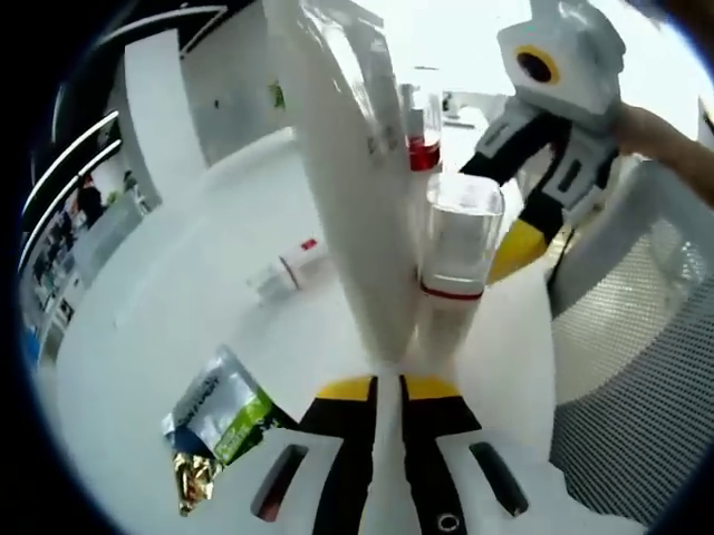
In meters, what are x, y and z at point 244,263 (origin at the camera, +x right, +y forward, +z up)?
(-0.166, 0.254, 0.013)

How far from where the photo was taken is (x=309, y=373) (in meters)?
0.156

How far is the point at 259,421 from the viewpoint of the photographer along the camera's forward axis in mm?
126

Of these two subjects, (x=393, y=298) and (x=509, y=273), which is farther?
(x=509, y=273)

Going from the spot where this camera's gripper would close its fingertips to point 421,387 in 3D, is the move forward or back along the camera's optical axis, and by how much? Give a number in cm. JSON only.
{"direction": "back", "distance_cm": 3.3}

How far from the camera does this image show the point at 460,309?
0.100m

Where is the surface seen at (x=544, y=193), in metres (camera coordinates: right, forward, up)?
(0.094, 0.106, 0.046)

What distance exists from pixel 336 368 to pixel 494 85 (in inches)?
86.46

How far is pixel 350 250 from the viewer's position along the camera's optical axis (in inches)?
2.60

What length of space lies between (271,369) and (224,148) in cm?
311.7

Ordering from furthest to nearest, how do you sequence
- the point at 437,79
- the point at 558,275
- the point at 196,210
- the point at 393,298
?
the point at 437,79
the point at 196,210
the point at 558,275
the point at 393,298

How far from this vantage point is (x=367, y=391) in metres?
0.088

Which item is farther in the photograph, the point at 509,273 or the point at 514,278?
the point at 514,278

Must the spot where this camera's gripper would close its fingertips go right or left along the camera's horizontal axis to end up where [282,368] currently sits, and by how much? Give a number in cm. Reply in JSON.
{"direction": "left", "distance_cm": 7.2}

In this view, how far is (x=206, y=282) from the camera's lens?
23.8 cm

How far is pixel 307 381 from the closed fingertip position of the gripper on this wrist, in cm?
6.4

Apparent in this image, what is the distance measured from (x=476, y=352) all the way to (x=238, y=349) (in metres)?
0.196

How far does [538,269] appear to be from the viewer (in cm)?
20.4

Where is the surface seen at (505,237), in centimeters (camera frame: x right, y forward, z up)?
(7.5, 12.7, 2.2)

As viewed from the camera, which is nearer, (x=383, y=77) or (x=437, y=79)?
(x=383, y=77)

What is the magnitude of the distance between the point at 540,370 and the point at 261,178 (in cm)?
60.5

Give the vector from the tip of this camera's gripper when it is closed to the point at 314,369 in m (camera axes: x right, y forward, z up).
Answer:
(-0.046, 0.035, -0.019)

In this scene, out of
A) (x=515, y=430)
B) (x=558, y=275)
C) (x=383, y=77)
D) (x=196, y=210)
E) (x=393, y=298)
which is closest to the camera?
(x=383, y=77)

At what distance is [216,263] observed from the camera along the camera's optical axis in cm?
26.2

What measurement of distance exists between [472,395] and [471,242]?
11.2 centimetres

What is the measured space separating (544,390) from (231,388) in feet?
0.777

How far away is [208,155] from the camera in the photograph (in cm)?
212.8
